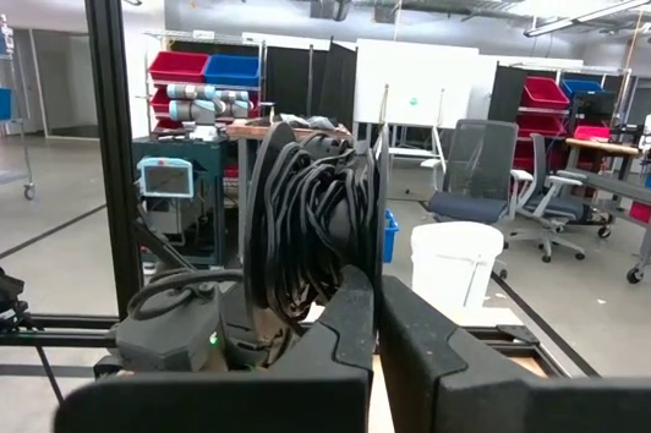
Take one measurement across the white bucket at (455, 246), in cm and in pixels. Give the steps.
Actual span ≈ 37.5 cm
Edge pixels: (413, 268), (493, 266)
Span in the image = sqrt((493 - 413)^2 + (268 - 266)^2) = 80 px
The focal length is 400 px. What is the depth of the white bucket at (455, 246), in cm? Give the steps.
Distance = focal length * actual span / span in the image = 400 * 37.5 / 80 = 187.5 cm
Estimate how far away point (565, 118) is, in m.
4.069
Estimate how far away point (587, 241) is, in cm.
383.7
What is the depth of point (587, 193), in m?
3.773
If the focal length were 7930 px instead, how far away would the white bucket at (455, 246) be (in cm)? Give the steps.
Distance = focal length * actual span / span in the image = 7930 * 37.5 / 80 = 3717.2 cm
